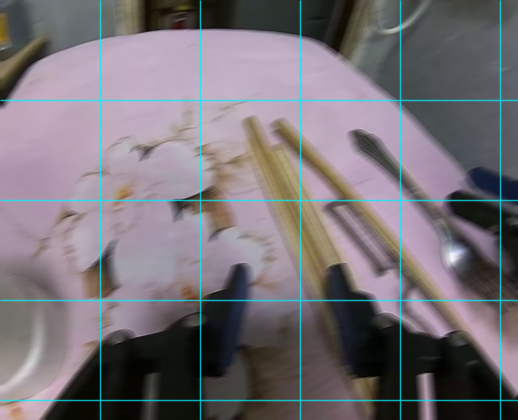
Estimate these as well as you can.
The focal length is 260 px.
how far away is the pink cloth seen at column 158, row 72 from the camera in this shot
0.217 metres or so.
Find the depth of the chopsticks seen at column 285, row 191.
It's roughly 0.158 metres from the lens.
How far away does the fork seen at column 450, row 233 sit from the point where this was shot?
The fork seen at column 450, row 233 sits about 0.142 metres away.
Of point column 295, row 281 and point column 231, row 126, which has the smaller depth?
It's point column 295, row 281.
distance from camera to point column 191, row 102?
0.196 metres from the camera.
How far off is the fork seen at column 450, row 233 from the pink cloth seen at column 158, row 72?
0.286 metres
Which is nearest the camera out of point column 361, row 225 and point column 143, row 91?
Looks like point column 361, row 225.
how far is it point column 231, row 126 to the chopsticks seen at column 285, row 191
Close to 0.069 metres.
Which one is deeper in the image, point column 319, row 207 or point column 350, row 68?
Point column 350, row 68 sits farther back.
